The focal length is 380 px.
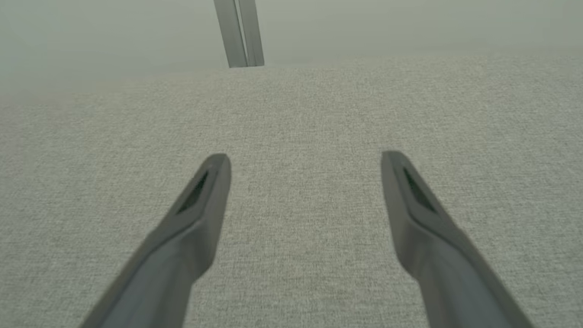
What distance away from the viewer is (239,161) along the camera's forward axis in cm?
28.9

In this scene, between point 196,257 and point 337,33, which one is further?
point 337,33

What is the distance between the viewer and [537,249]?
0.212 metres

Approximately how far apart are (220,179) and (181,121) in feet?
0.855

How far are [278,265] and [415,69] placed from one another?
0.923 ft

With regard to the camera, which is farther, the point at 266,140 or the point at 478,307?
the point at 266,140

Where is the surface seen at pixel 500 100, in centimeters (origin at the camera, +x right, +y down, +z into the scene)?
(18.5, -5.7, 33.0)

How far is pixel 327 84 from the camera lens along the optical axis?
0.386m

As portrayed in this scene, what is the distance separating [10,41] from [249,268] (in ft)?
2.768

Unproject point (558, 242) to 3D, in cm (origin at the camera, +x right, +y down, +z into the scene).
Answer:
(15.1, 4.4, 21.5)

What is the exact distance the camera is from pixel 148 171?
288 millimetres

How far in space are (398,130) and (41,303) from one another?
264 mm

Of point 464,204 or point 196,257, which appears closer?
point 196,257

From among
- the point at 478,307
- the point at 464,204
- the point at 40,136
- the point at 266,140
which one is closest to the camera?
the point at 478,307

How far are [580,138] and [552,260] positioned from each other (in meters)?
0.129

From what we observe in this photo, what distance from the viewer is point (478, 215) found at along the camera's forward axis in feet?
0.763

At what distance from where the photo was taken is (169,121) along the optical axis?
34.5cm

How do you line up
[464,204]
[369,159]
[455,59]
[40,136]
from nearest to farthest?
[464,204]
[369,159]
[40,136]
[455,59]

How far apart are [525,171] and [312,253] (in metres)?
0.159

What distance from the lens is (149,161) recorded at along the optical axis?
0.300 meters

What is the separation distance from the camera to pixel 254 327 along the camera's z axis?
0.194 metres

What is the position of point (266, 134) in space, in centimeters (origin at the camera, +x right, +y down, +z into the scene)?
(-2.1, -2.5, 31.2)

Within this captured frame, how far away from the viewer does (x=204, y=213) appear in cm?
8.6
